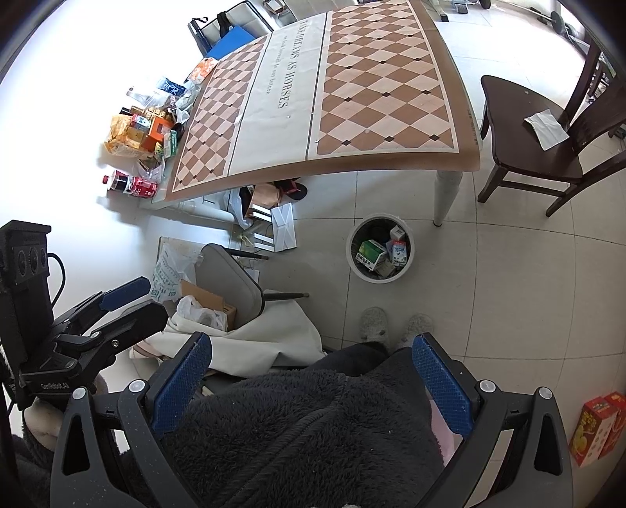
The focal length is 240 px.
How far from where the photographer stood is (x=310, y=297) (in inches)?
47.69

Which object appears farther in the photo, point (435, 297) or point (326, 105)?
point (435, 297)

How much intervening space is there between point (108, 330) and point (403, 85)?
570 mm

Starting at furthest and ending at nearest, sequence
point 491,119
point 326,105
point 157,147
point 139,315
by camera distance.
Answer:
1. point 157,147
2. point 491,119
3. point 326,105
4. point 139,315

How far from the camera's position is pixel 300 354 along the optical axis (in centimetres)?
81.6

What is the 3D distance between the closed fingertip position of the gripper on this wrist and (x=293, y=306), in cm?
94.8

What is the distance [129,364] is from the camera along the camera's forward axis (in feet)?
2.353

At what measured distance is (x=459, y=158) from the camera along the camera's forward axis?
318mm

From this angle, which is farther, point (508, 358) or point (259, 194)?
point (259, 194)

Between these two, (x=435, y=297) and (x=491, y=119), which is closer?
(x=491, y=119)

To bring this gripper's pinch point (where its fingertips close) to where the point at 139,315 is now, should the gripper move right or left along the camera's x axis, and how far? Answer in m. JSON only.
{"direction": "left", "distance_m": 0.097}

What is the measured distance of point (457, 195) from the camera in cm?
91.4

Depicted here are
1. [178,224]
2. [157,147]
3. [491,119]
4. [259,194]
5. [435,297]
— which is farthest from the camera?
[259,194]

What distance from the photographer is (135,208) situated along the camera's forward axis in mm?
831

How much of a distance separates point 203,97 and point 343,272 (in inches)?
39.29

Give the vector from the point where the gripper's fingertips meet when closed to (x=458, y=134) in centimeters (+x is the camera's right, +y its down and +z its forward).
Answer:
(25.5, -26.4, 18.5)

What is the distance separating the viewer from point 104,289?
2.363 ft

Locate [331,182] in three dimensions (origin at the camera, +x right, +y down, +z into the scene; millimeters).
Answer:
(110, -438, 1216)

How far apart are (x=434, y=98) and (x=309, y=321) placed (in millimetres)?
971

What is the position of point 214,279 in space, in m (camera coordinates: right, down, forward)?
(-0.392, 0.056, 0.928)

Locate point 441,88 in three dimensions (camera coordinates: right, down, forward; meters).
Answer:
(0.258, -0.350, 0.326)

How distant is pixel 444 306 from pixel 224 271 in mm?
926

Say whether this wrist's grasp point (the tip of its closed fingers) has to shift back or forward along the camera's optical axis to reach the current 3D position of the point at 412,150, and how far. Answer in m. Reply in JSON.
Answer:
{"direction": "forward", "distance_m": 0.225}

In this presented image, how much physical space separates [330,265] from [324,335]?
1.152 ft

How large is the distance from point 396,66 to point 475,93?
1.027 m

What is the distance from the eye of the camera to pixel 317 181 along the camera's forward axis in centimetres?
125.4

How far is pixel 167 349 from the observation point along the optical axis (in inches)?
24.78
